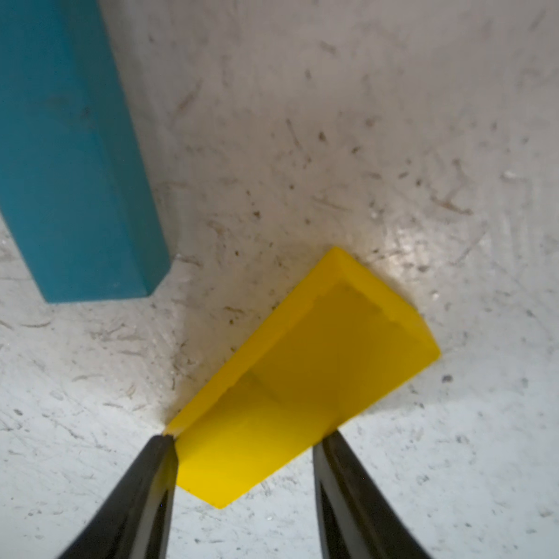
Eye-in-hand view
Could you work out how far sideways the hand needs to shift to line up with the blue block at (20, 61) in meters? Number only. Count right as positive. -0.038
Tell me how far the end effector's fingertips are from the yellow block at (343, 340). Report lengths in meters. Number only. 0.051
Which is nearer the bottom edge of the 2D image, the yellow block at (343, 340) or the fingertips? the fingertips
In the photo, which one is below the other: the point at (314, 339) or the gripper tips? the gripper tips
